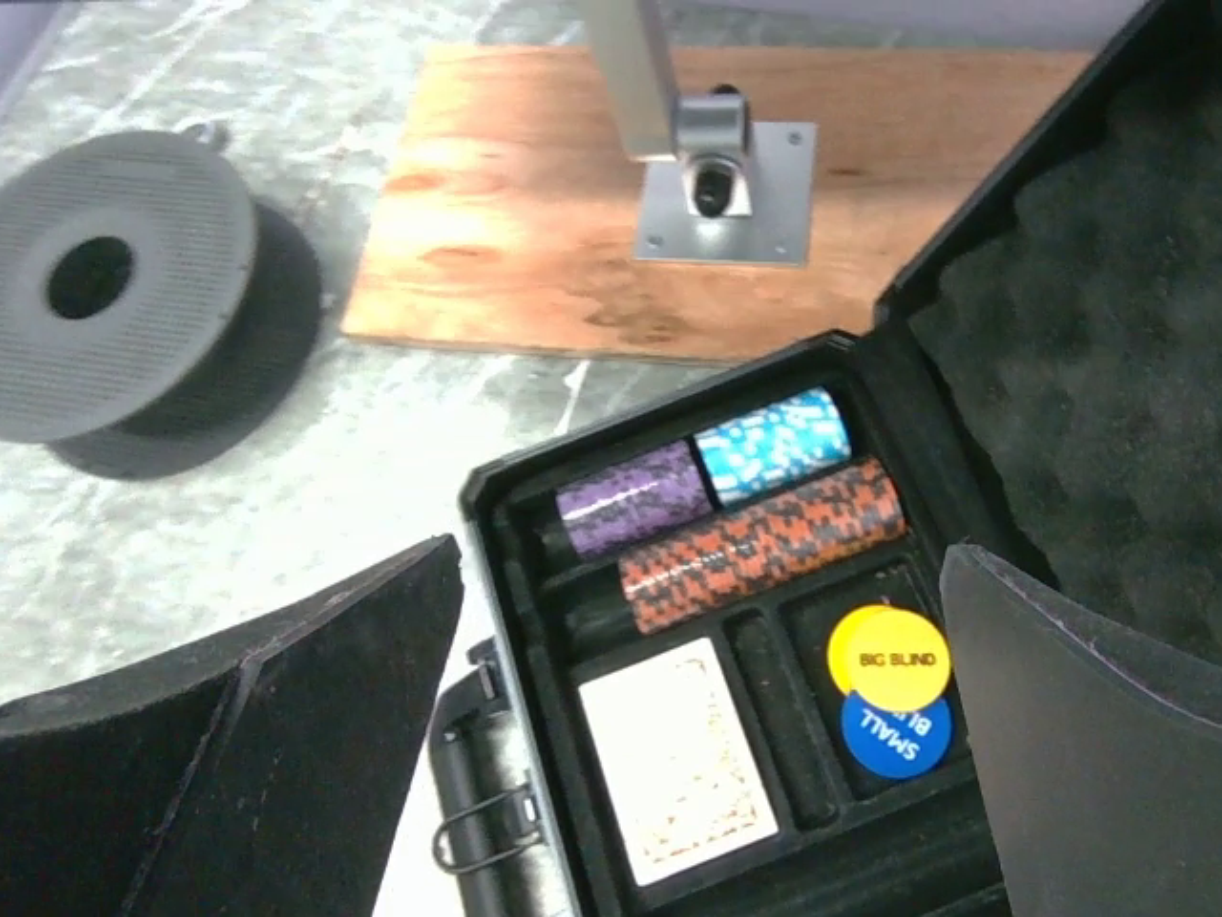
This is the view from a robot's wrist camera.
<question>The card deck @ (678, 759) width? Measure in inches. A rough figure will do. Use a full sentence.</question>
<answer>From the image, the width of the card deck @ (678, 759) is estimated at 3 inches.</answer>
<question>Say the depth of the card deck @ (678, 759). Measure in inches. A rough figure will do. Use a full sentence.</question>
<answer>From where the picture was taken, the card deck @ (678, 759) is about 15 inches away.</answer>
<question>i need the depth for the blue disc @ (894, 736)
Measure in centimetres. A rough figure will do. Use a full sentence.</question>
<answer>The blue disc @ (894, 736) appears at a camera distance of 37 centimetres.</answer>
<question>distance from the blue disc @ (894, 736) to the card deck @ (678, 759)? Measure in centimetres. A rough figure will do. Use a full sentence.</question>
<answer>distance from the blue disc @ (894, 736) to the card deck @ (678, 759) is roughly 10 centimetres</answer>
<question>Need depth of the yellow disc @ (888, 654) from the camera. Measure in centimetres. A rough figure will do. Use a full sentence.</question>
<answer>Relative to the camera, the yellow disc @ (888, 654) sits at a depth of 39 centimetres.</answer>
